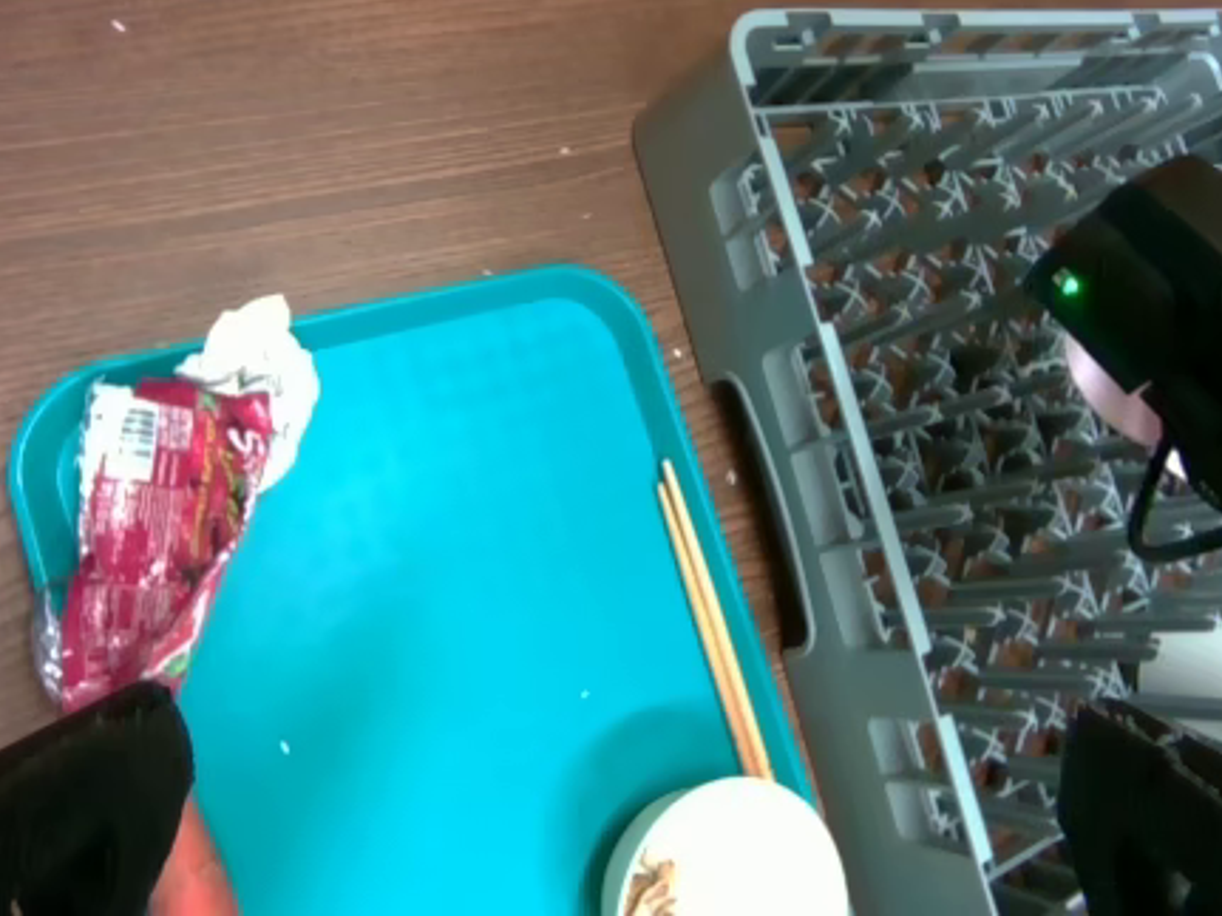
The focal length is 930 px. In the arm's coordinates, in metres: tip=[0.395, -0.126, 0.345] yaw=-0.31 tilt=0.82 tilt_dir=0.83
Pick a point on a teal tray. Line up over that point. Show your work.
Teal tray: at (449, 701)
Going straight down, the gripper lands at: (292, 670)
Offset right in the image ≈ 0.072 m
Offset up in the image ≈ -0.014 m
Image right, in the arm's axes = (cos(yaw), sin(yaw)) = (cos(-0.31), sin(-0.31)) = (0.952, -0.305)
Image up, in the arm's axes = (-sin(yaw), cos(yaw)) = (0.305, 0.952)
Move = offset right × image right + offset up × image up = 0.072 × (0.952, -0.305) + (-0.014) × (0.305, 0.952) = (0.064, -0.035) m
Target = tip + move = (0.395, -0.126) + (0.064, -0.035) = (0.459, -0.161) m
Distance to move = √(0.064² + (-0.035)²) = 0.073 m
Lined up before moving (within 0.02 m)? 0.073 ≥ 0.02, so no
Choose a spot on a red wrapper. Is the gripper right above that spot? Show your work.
Red wrapper: at (180, 438)
Going straight down, the gripper lands at: (292, 670)
Offset right in the image ≈ -0.056 m
Offset up in the image ≈ 0.091 m
Image right, in the arm's axes = (cos(yaw), sin(yaw)) = (cos(-0.31), sin(-0.31)) = (0.952, -0.305)
Image up, in the arm's axes = (-sin(yaw), cos(yaw)) = (0.305, 0.952)
Move = offset right × image right + offset up × image up = -0.056 × (0.952, -0.305) + 0.091 × (0.305, 0.952) = (-0.026, 0.104) m
Target = tip + move = (0.395, -0.126) + (-0.026, 0.104) = (0.369, -0.022) m
Distance to move = √((-0.026)² + 0.104²) = 0.107 m
Lined up (within 0.02 m)? 0.107 ≥ 0.02, so no
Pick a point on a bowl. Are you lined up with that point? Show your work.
Bowl: at (741, 835)
Going straight down, the gripper lands at: (292, 670)
Offset right in the image ≈ 0.216 m
Offset up in the image ≈ -0.077 m
Image right, in the arm's axes = (cos(yaw), sin(yaw)) = (cos(-0.31), sin(-0.31)) = (0.952, -0.305)
Image up, in the arm's axes = (-sin(yaw), cos(yaw)) = (0.305, 0.952)
Move = offset right × image right + offset up × image up = 0.216 × (0.952, -0.305) + (-0.077) × (0.305, 0.952) = (0.182, -0.139) m
Target = tip + move = (0.395, -0.126) + (0.182, -0.139) = (0.577, -0.265) m
Distance to move = √(0.182² + (-0.139)²) = 0.229 m
Lined up (within 0.02 m)? 0.229 ≥ 0.02, so no
